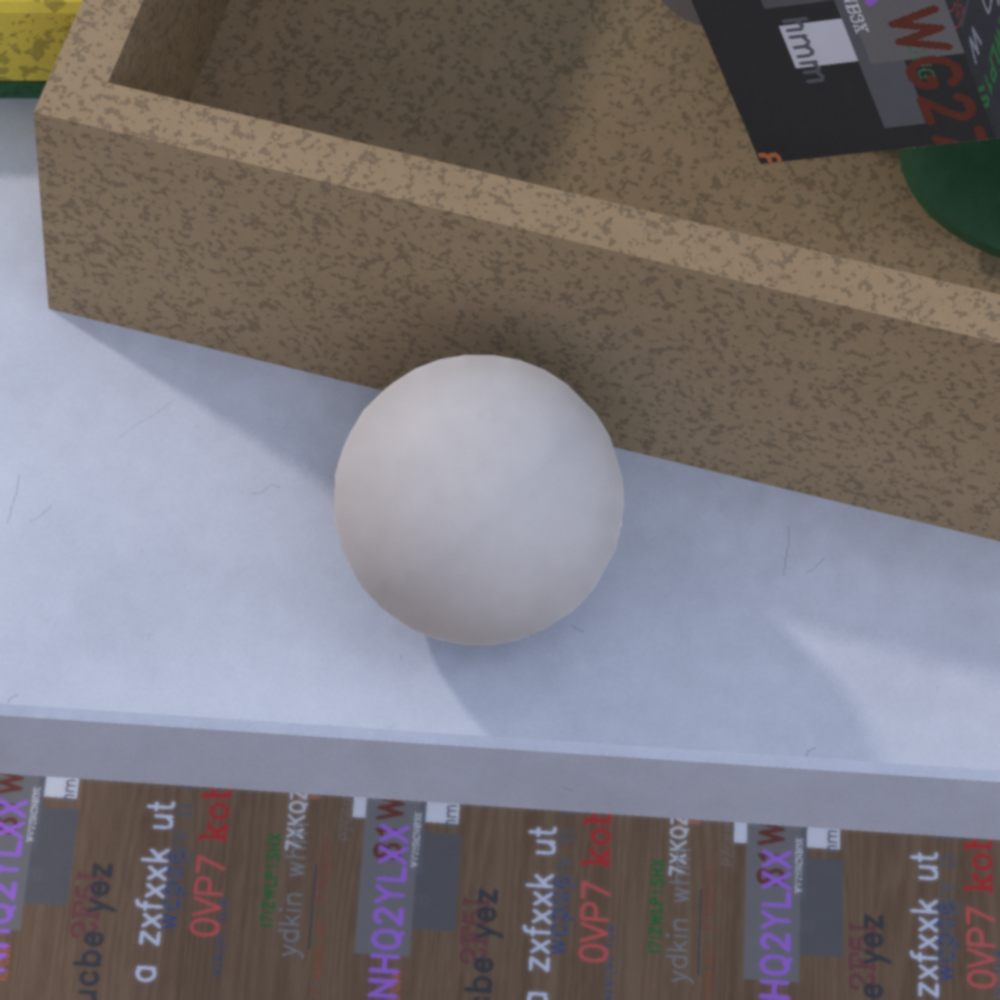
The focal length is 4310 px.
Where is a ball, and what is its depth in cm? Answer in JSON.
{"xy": [478, 499], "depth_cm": 95.7}
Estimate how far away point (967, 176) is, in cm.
107.9
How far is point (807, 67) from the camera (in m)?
0.979
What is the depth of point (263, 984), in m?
1.724
